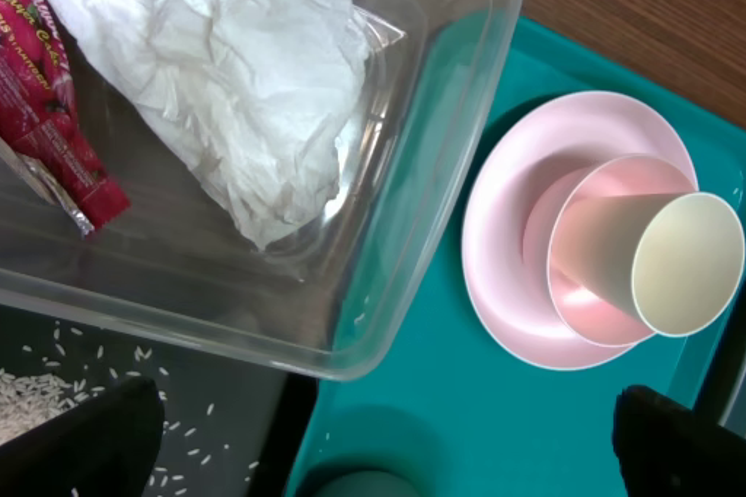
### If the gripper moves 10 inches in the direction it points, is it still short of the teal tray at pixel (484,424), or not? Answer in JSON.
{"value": false}

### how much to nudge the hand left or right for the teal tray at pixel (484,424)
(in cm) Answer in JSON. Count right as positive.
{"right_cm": 6.8}

